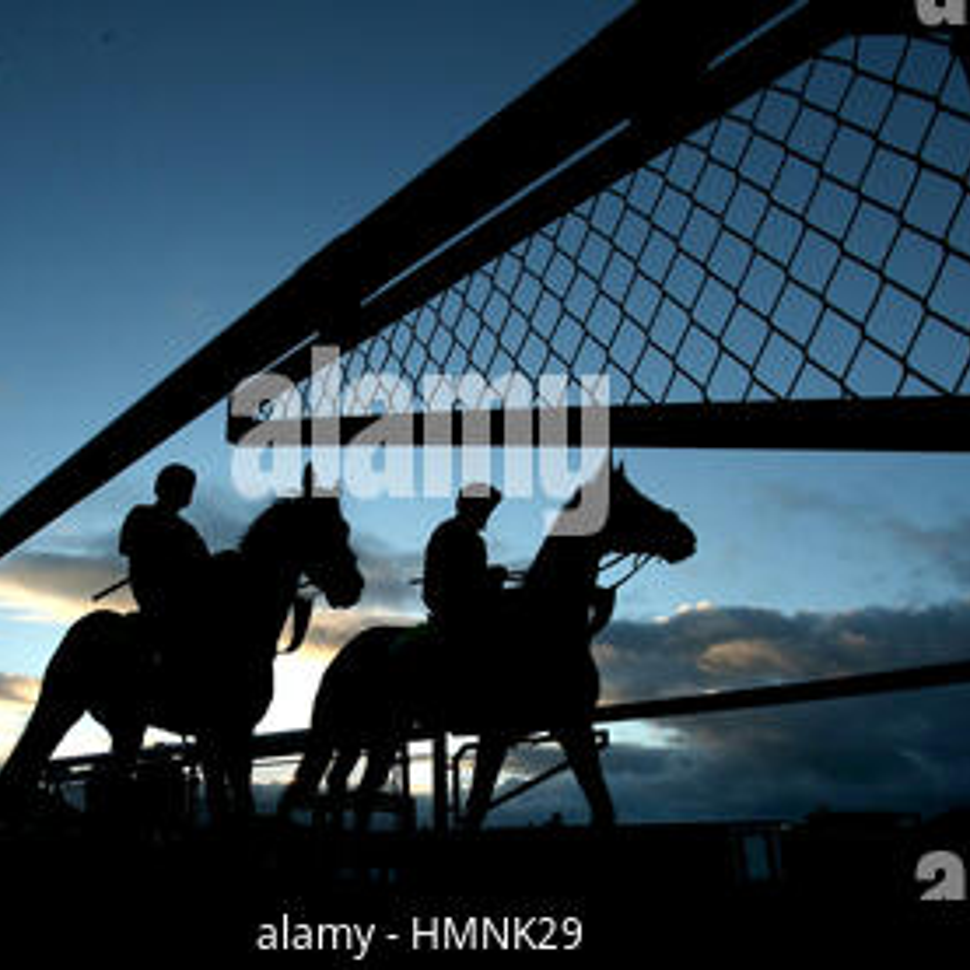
Give me the direct distance from the silhouetted rider seen at 166,544 to the horizontal rail seen at 726,425. [m] No need to be exact.
The 3D distance between the silhouetted rider seen at 166,544 and the horizontal rail seen at 726,425 comes to 3.8 m.

Which object, the horizontal rail seen at 726,425 or the silhouetted rider seen at 166,544, has more distance to the camera?
From the camera's viewpoint, the farther of the horizontal rail seen at 726,425 and the silhouetted rider seen at 166,544 is the silhouetted rider.

I'd like the distance from the camera to the point at 537,600. [m] No need to be exact.
The depth of the point at 537,600 is 5.4 m.

